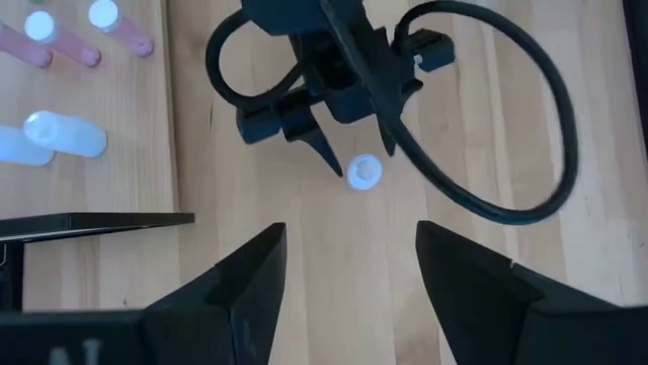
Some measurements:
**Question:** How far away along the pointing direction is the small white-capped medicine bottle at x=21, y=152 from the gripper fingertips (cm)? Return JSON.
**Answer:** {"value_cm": 20.4}

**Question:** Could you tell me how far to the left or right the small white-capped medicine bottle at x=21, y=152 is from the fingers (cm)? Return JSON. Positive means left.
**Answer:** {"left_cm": 30.0}

